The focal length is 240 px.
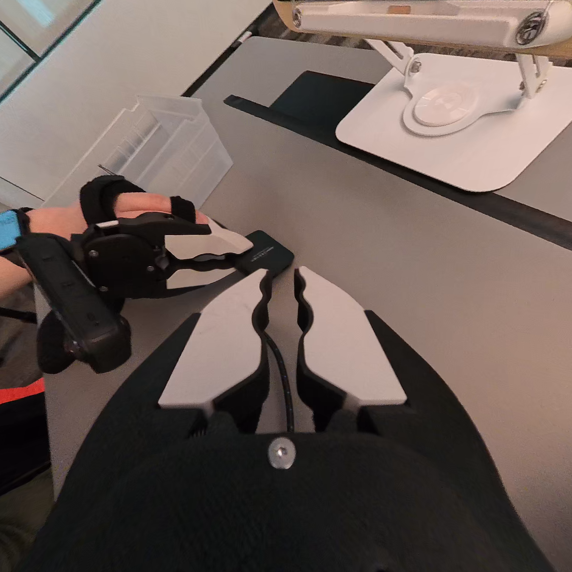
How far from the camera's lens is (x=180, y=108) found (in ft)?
1.214

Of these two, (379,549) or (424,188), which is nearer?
(379,549)

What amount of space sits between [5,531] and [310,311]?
52.2 centimetres

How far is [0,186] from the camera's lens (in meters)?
1.834

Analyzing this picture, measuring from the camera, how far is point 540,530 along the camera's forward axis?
0.151 meters

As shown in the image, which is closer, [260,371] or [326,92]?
[260,371]

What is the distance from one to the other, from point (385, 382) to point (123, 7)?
118.87 inches

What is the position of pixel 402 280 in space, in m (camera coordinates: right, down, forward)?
(0.115, -0.005, 0.238)

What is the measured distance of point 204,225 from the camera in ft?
0.746

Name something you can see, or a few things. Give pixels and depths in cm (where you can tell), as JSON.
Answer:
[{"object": "grey table", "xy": [402, 309], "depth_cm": 22.8}, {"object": "black strip", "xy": [526, 216], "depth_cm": 21.7}, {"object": "black braided HDMI cable", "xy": [286, 380]}, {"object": "switch", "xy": [272, 252], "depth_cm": 28.0}, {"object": "clear plastic box", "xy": [161, 148]}]

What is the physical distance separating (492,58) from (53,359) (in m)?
0.746

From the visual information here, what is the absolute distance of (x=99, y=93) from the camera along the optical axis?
78.26 inches

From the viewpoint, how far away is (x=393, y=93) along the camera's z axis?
326 mm

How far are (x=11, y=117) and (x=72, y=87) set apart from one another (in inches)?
19.01

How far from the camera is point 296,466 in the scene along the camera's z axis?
4.8 centimetres

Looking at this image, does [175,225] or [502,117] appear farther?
[502,117]

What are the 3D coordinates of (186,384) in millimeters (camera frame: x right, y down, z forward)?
(-28, 28, 68)

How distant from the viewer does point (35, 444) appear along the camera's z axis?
54.5 centimetres
